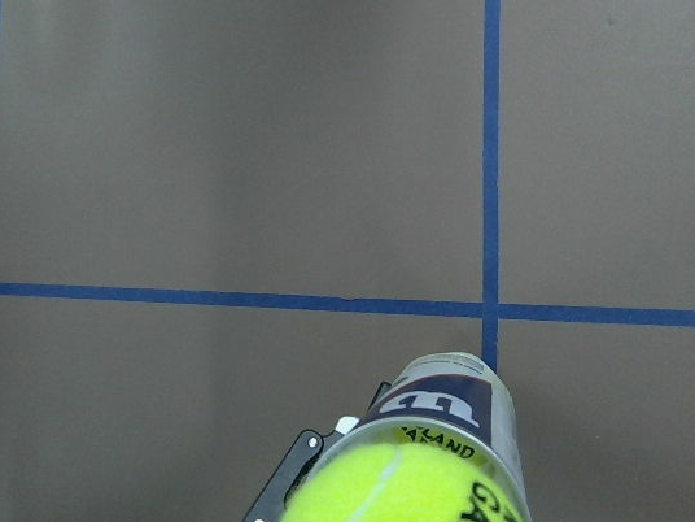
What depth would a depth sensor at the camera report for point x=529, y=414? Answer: 0.385 m.
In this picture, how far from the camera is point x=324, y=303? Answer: Close to 0.419 m.
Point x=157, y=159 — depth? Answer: 0.454 m, roughly.
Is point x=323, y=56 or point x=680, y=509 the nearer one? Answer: Point x=680, y=509, I think.
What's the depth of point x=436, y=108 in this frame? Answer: About 0.406 m from the camera.
